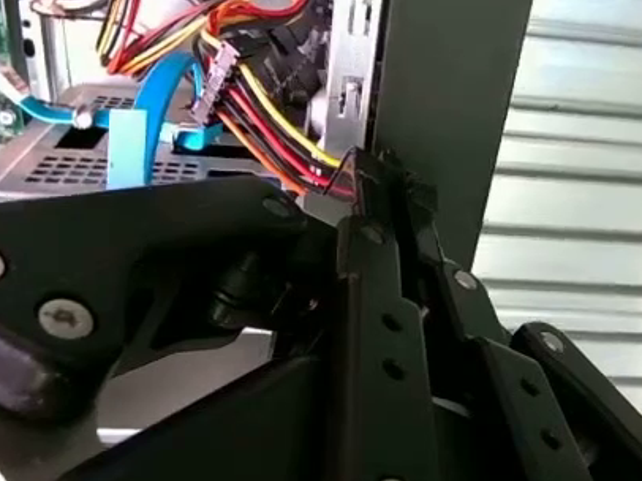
**Which of the spot at [283, 296] and the spot at [633, 27] is at the greater distance from the camera?**
spot at [633, 27]

**Which of the spot at [35, 162] and the spot at [157, 236] is at the greater distance from the camera?**
spot at [35, 162]

**Which of the spot at [2, 347] and the spot at [219, 321] is at the greater distance from the camera?**
spot at [219, 321]

**quick q: the spot at [329, 192] under 30 centimeters from the cam?**
Yes

**Kindly provide the distance between the spot at [283, 296] and the spot at [157, 236]. In centimeters, please. Digits only.**
3

**Any idea how far the spot at [329, 192] is from the spot at [2, 347] in centimeters? Digits only.**
10

**how far is it the spot at [219, 321] to the spot at [633, 27]
In centimeters, please. Digits only.**
32

